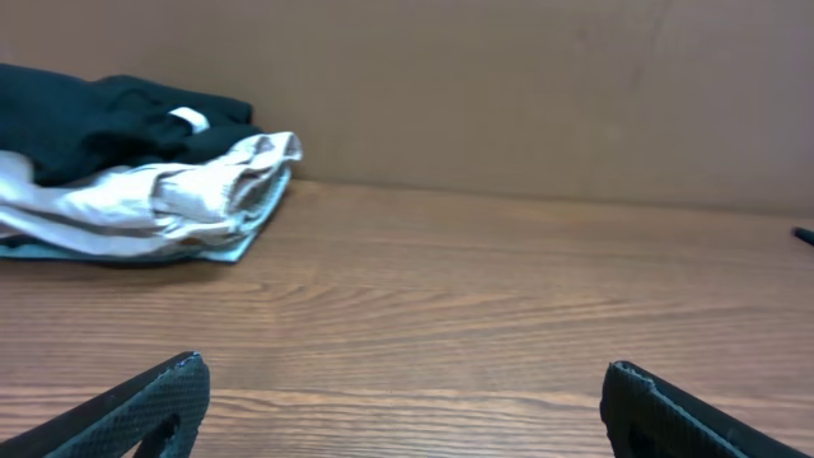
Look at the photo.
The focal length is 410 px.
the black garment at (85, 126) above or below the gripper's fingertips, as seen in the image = above
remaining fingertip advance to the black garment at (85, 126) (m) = 0.256
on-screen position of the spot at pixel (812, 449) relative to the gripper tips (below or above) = below
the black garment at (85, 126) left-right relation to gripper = left
